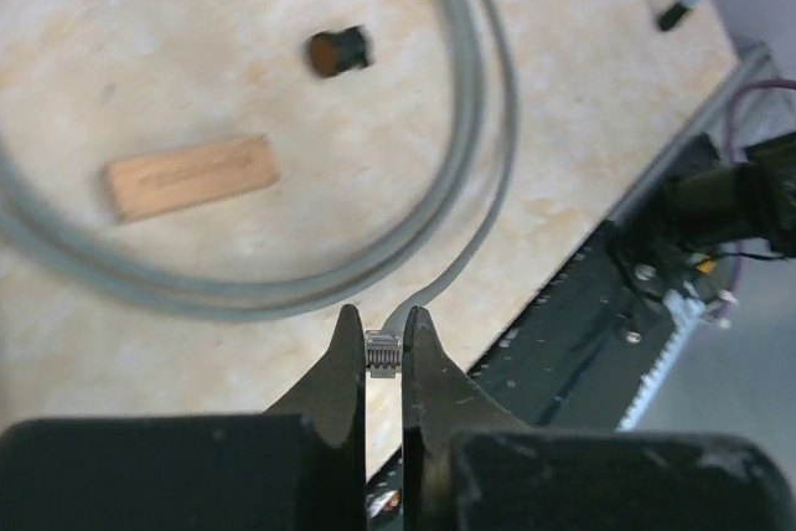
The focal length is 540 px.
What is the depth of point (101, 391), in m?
0.225
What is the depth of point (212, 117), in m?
0.266
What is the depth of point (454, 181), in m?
0.342
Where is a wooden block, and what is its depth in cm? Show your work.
Pixel: (160, 182)
Edge pixels: (112, 193), (274, 158)
Size in pixels = sqrt((274 - 112)^2 + (193 - 158)^2) = 166 px
True size ≈ 7.5 cm
Distance from the camera = focal length * true size / size in pixels = 540 * 7.5 / 166 = 24.4 cm
